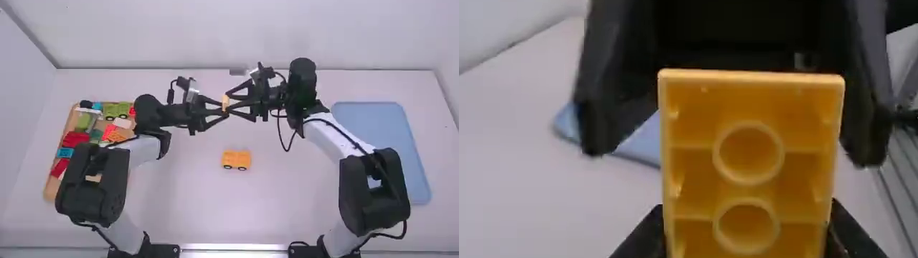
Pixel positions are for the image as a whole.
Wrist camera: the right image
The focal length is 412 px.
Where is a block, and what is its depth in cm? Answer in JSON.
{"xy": [748, 185], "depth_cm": 7.7}
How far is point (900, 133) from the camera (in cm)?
83.8
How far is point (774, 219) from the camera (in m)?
0.076
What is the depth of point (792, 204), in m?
0.077
